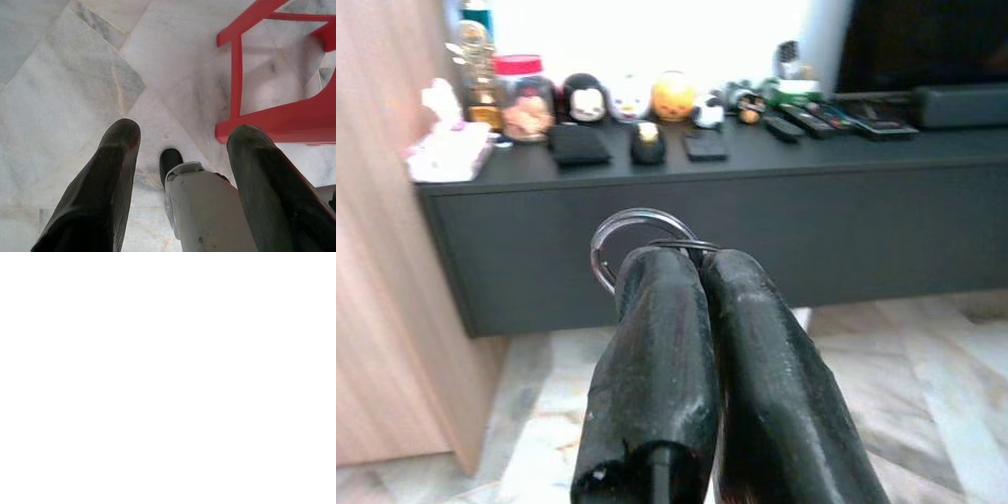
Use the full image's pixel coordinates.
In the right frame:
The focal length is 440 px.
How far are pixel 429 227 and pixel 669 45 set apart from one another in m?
0.666

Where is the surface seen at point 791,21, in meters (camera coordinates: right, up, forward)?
(0.283, 0.546, 1.023)

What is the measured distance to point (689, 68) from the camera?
1.051 meters

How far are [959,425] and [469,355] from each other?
1057 millimetres

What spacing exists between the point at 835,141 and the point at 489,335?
80.9 cm

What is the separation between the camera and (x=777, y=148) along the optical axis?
0.851 metres

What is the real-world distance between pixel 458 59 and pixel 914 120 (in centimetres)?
97.5

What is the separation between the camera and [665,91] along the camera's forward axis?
97.3cm

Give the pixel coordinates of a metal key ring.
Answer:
(636, 244)

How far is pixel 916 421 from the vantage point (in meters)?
0.969

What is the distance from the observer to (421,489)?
841 millimetres

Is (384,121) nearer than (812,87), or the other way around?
(384,121)

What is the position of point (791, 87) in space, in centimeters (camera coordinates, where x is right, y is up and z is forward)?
(28.5, 39.8, 104.5)

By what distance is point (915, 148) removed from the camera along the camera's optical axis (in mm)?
849

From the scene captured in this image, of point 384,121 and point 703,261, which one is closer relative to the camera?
point 703,261

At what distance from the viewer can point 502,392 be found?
1025mm

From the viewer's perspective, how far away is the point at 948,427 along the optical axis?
3.148 feet

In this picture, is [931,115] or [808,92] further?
[808,92]
